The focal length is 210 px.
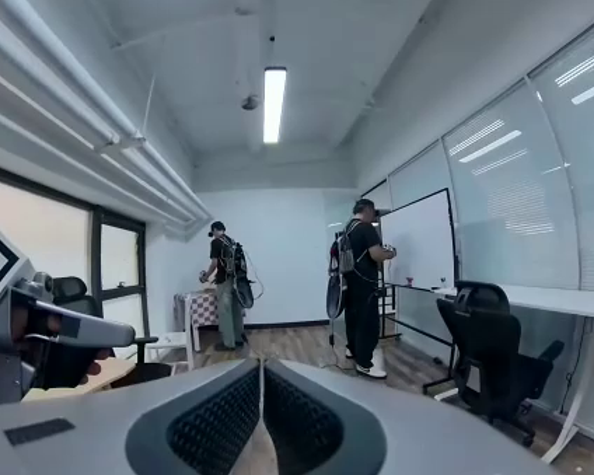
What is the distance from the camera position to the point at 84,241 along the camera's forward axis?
4.670 ft

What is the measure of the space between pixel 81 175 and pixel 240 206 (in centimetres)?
274.4

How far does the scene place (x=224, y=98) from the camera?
8.483 feet

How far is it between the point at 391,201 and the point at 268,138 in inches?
78.66

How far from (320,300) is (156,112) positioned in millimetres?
3942

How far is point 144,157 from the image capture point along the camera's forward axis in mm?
1349

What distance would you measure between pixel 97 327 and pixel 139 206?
248.2 cm

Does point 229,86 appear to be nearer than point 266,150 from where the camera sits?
Yes

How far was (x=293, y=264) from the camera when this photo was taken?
377.0cm

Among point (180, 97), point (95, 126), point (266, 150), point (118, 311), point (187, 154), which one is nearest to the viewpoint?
point (95, 126)

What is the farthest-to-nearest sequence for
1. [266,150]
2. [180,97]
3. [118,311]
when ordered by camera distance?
[266,150] > [180,97] > [118,311]

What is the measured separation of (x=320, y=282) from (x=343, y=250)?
1780 millimetres

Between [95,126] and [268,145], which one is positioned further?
[268,145]

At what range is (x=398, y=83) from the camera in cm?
250.0

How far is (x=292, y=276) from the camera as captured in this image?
3.739 meters

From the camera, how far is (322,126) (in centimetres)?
360.5

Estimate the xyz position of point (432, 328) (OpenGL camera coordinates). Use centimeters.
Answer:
(148.0, -93.4, -200.5)

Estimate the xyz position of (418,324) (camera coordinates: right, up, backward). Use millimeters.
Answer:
(1464, -990, -2266)

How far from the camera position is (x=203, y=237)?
3.587 metres

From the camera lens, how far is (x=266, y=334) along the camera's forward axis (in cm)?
326.0

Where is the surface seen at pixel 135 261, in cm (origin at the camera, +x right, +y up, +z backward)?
(-212.1, -28.2, -228.8)

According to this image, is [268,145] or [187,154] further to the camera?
[268,145]

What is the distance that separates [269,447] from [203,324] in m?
1.929
